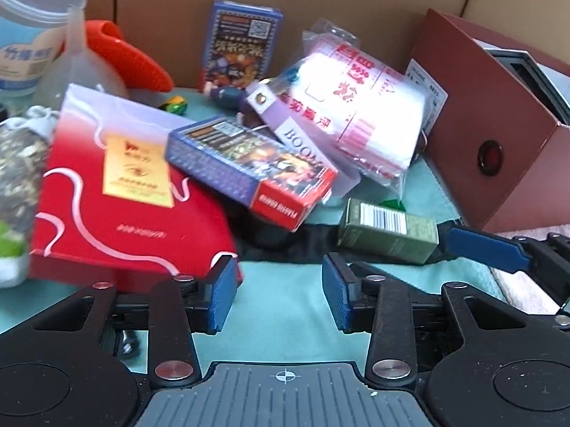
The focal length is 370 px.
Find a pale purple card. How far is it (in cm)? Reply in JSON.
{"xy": [296, 140], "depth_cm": 24.5}
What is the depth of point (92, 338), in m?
0.066
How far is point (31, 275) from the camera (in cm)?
12.4
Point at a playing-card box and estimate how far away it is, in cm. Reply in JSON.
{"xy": [282, 203], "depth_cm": 19.0}
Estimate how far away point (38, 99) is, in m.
0.232
